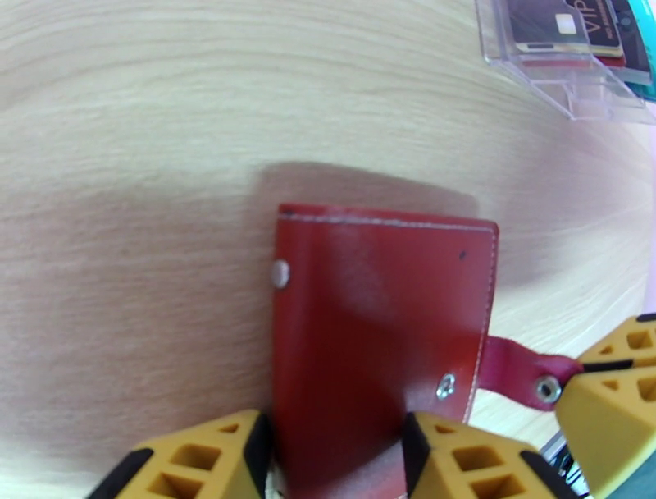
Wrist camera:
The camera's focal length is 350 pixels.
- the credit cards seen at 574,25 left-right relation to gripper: right
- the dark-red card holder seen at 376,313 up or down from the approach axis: up
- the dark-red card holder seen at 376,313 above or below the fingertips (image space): above
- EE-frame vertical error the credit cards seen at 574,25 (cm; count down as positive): -13
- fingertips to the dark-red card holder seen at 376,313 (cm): 4
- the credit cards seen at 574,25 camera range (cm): 9
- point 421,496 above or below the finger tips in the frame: below
